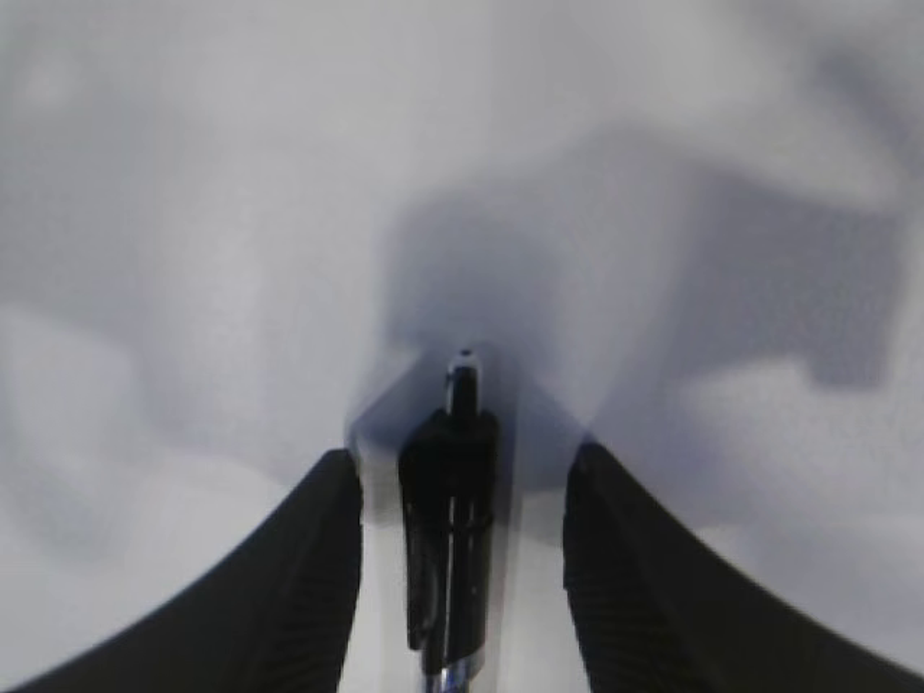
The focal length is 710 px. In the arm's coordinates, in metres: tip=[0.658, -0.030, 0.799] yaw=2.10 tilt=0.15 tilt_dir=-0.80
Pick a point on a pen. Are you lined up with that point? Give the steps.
Pen: at (451, 542)
Going straight down, the gripper lands at: (457, 466)
Error right in the picture ≈ 0.000 m
Error up in the picture ≈ -0.008 m
Picture right, in the arm's axes = (cos(yaw), sin(yaw)) = (cos(2.10), sin(2.10)) = (-0.505, 0.863)
Picture up, in the arm's axes = (-sin(yaw), cos(yaw)) = (-0.863, -0.505)
Move = error right × picture right + error up × picture up = 0.000 × (-0.505, 0.863) + (-0.008) × (-0.863, -0.505) = (0.007, 0.004) m
Target = tip + move = (0.658, -0.030) + (0.007, 0.004) = (0.665, -0.026) m
Distance to move = √(0.007² + 0.004²) = 0.008 m
Lined up (within 0.02 m)? 0.008 < 0.02, so yes
